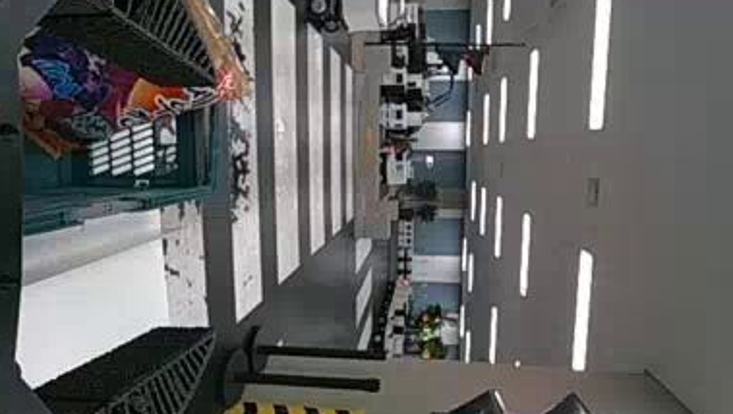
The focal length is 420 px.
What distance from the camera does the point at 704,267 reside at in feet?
7.52

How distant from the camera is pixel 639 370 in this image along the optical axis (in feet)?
9.64

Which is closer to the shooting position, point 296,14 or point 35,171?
point 35,171

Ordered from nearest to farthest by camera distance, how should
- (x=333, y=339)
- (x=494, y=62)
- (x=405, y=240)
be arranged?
(x=333, y=339), (x=494, y=62), (x=405, y=240)

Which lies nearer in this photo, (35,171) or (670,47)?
(35,171)

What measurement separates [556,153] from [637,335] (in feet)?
8.28

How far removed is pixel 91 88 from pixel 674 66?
3258 mm

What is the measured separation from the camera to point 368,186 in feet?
23.12

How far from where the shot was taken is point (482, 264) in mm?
10330

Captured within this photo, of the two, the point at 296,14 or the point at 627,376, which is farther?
the point at 296,14

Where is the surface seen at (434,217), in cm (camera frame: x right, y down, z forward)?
(224.1, 35.2, 1389.7)

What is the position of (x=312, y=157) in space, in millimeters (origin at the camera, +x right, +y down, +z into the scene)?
(-533, -487, 4150)

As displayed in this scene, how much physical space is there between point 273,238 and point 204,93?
112.31 inches

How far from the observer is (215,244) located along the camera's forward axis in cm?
228.4

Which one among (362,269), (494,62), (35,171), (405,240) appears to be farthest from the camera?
(405,240)

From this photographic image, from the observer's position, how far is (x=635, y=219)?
3075mm

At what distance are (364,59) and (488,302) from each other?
19.013ft

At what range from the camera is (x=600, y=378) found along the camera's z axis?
2.79 meters

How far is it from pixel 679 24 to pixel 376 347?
25.309ft

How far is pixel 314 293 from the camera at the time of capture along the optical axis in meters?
4.33

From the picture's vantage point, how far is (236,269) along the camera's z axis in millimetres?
2557

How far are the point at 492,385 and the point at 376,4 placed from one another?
3.30 meters

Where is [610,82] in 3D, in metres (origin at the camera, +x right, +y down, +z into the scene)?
(2.093, -1.074, 3.544)
